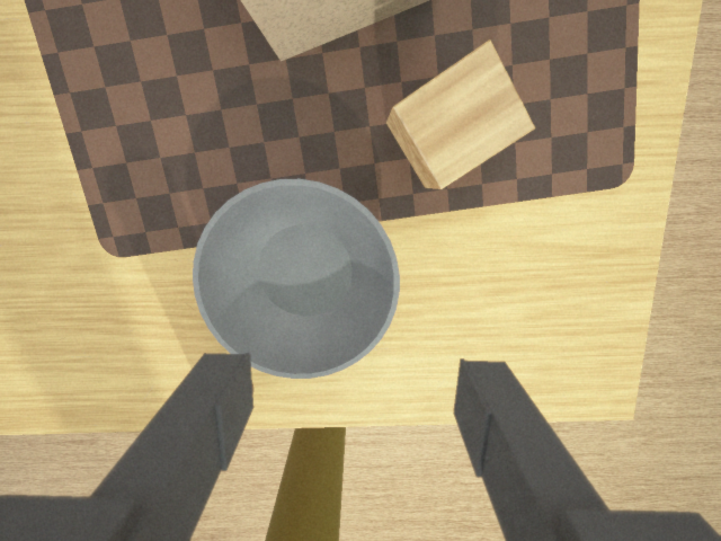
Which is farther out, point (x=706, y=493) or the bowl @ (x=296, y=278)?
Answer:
point (x=706, y=493)
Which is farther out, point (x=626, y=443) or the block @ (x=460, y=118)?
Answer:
point (x=626, y=443)
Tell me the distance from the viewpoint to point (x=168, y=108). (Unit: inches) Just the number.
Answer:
8.0
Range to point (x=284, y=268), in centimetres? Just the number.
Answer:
22.0
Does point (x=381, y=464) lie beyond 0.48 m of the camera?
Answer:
yes
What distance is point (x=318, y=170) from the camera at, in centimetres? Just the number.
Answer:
21.1
